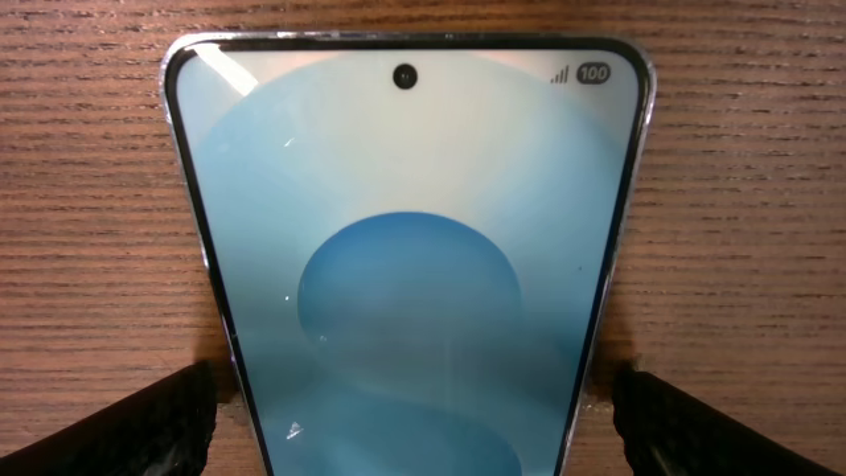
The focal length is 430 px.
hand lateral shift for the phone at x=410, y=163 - 0.001 meters to the left.
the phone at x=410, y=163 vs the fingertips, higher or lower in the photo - Higher.
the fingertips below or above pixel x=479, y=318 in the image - Below.
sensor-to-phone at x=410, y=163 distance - 0.067 meters.
